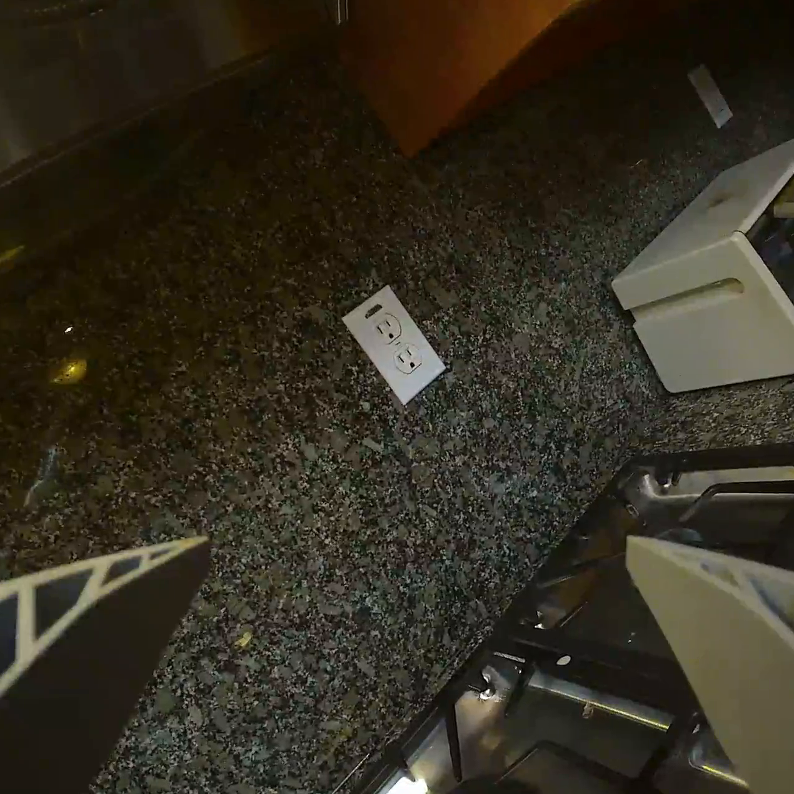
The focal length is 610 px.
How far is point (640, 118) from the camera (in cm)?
91.0
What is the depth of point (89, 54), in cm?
45.0
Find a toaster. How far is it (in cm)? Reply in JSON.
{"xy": [731, 296], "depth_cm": 67.9}
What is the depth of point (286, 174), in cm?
61.8
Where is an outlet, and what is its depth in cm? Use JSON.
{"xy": [381, 326], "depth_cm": 64.7}
